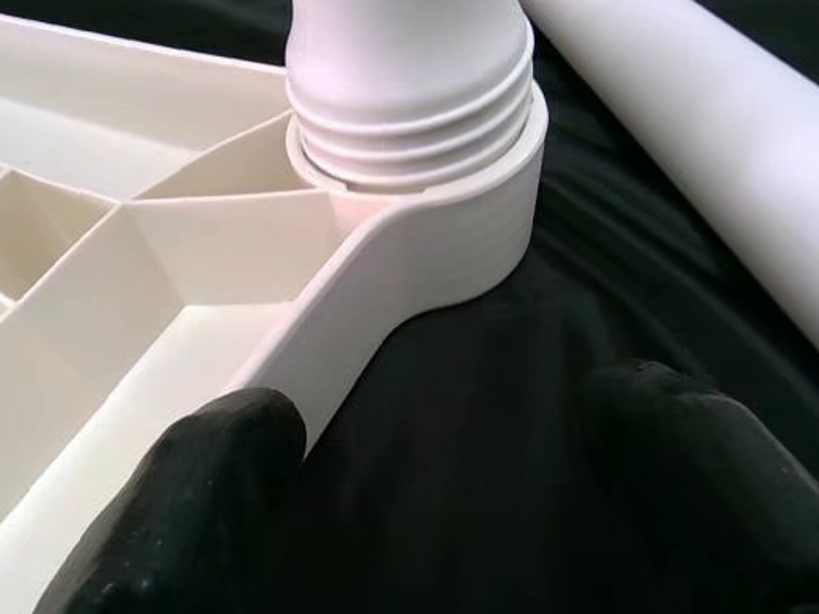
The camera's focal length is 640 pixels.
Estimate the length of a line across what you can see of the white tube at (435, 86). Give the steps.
Actual size: about 5.0 cm
Edges: (288, 86), (530, 86)
Size in pixels = 530 - 288 = 242 px
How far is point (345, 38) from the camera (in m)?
0.118
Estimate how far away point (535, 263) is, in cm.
17.0
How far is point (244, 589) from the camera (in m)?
0.070
